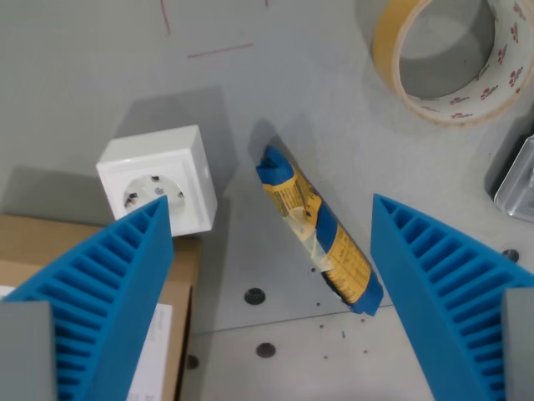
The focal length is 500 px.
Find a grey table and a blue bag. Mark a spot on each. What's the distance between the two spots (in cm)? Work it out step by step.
Grey table: at (100, 92), depth ~ 34.0 cm
Blue bag: at (315, 231), depth ~ 35.7 cm
Gap across the image ~ 17.4 cm
Depth gap = 35.7 - 34.0 = 1.7 cm
Straight-line distance = sqrt(gap across the image**2 + depth gap**2) = sqrt(17.4**2 + 1.7**2) = 17.5 cm
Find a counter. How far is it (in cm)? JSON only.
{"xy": [100, 75], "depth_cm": 33.5}
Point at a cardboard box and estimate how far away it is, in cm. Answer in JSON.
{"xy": [50, 251], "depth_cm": 35.1}
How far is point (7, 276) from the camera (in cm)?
33.5
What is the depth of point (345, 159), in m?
0.37
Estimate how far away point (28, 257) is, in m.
0.34
